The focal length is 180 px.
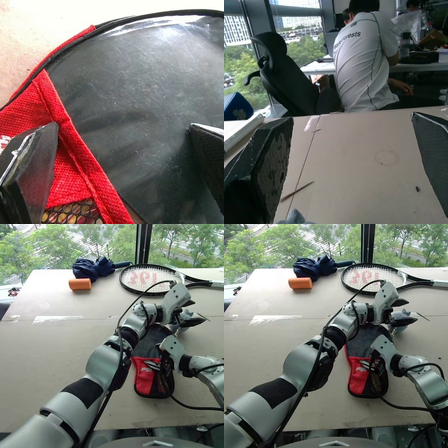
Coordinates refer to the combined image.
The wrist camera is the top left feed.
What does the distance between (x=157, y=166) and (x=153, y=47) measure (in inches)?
3.28

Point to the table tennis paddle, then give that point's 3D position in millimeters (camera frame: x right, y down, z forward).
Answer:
[151, 106], at (23, -3, 108)

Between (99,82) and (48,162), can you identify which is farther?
(99,82)

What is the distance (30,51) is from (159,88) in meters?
0.097

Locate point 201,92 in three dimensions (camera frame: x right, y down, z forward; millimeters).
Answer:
(59, -13, 123)

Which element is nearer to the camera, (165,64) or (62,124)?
(62,124)

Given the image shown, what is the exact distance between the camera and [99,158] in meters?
0.091

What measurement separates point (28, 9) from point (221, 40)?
157 millimetres

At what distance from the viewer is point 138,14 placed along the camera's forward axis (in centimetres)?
14.9

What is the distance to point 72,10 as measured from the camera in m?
0.155

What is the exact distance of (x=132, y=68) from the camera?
0.121m

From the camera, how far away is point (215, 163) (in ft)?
0.255

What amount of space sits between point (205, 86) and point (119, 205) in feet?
0.302

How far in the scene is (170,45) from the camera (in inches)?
5.26

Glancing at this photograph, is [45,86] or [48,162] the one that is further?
[45,86]

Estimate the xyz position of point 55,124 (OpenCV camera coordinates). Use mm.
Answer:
(-29, 6, 92)

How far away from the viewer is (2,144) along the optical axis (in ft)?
0.289

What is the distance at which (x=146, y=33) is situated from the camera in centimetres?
13.6
